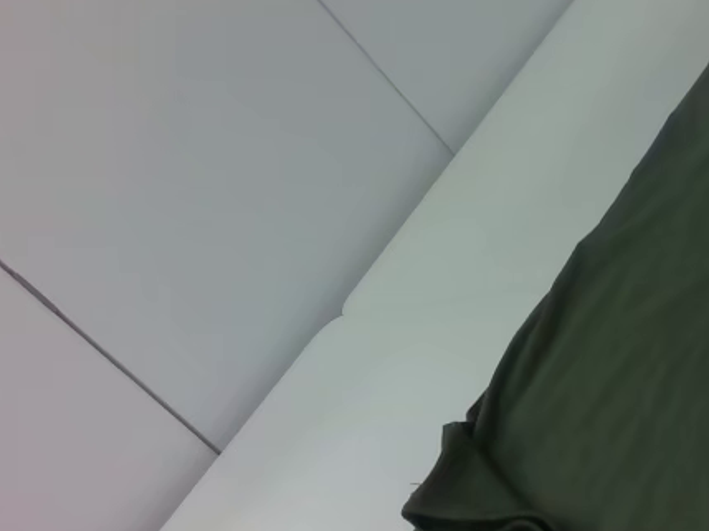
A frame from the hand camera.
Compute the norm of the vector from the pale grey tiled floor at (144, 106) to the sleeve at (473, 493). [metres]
roughly 0.526 metres
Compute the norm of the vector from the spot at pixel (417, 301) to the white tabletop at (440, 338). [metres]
roughly 0.093 metres
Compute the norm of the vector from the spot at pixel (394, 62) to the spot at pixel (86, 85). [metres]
roughly 0.308 metres
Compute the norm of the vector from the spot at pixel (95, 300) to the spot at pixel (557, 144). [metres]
roughly 0.412 metres
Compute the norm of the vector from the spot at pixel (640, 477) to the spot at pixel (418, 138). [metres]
roughly 0.630 metres
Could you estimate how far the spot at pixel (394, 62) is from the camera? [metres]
roughly 1.016 metres
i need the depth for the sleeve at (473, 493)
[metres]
roughly 0.499 metres
